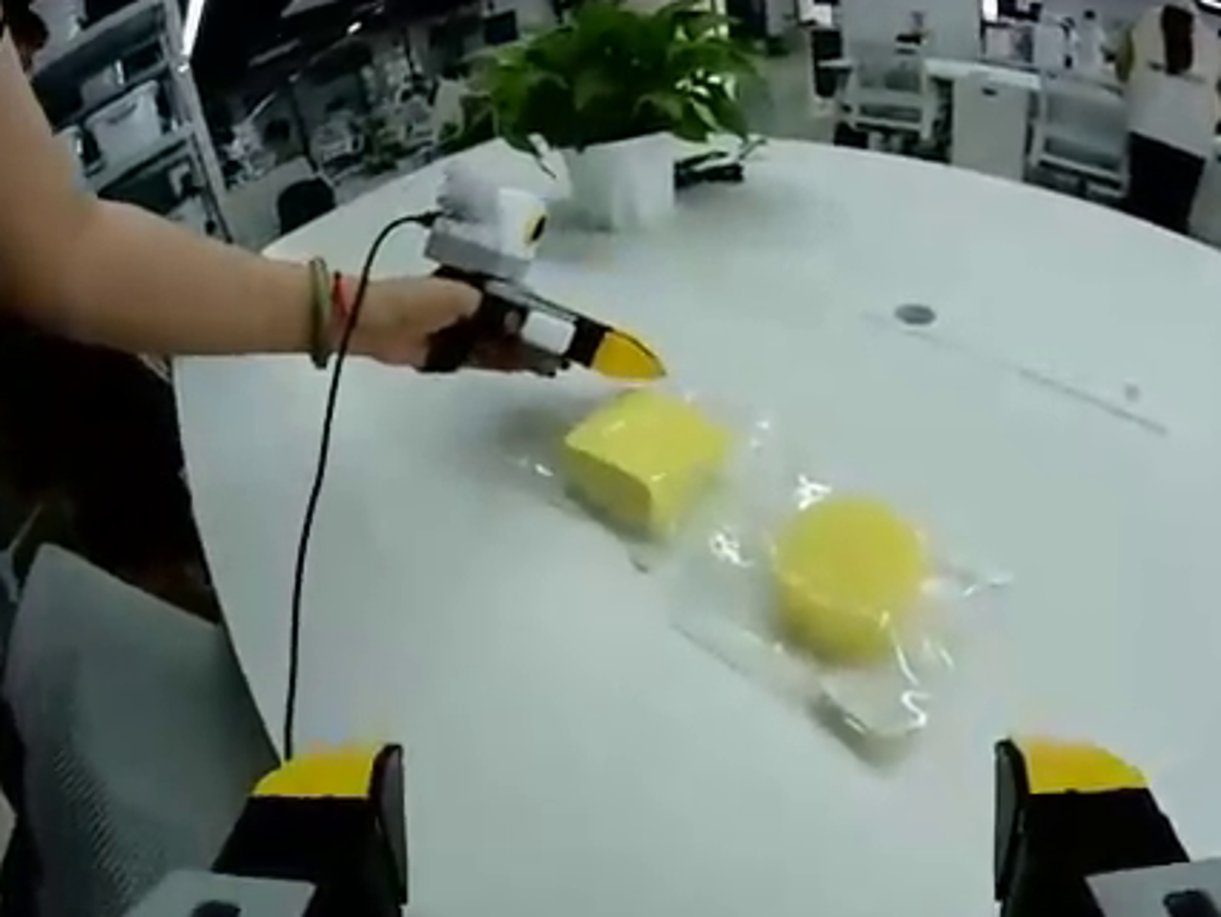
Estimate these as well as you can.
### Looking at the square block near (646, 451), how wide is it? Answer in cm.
About 9.5 cm.

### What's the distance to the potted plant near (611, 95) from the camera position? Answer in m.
Looks like 0.618 m.

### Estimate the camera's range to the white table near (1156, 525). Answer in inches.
Around 12.4 in.

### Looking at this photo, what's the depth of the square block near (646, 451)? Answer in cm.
I'd say 36.3 cm.

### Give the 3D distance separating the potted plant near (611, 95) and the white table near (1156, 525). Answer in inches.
~28.0 in

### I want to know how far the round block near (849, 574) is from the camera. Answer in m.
Looks like 0.283 m.

